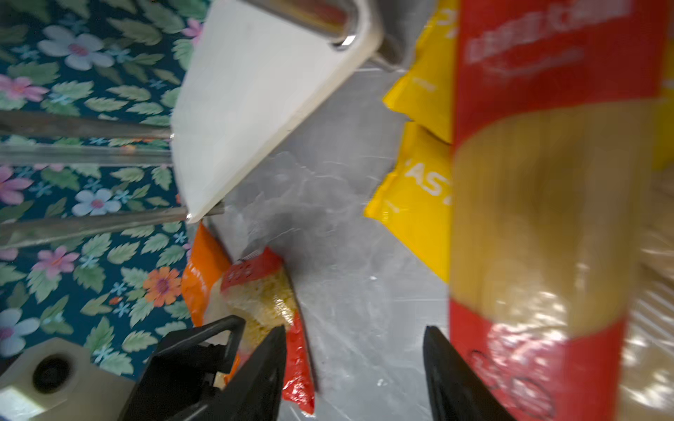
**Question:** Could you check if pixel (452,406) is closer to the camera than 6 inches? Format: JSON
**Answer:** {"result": true}

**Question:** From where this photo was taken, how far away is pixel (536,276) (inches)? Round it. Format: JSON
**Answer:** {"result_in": 5}

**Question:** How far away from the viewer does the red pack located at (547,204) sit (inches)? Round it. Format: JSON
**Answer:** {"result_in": 5}

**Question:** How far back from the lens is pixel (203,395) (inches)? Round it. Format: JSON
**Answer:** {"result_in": 9}

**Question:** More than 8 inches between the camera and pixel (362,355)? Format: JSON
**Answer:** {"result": true}

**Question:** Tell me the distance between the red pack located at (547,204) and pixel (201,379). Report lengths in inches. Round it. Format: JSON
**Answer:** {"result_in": 12}

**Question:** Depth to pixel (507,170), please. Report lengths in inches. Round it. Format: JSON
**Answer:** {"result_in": 5}

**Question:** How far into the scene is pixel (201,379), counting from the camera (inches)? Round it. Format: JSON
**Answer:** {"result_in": 9}

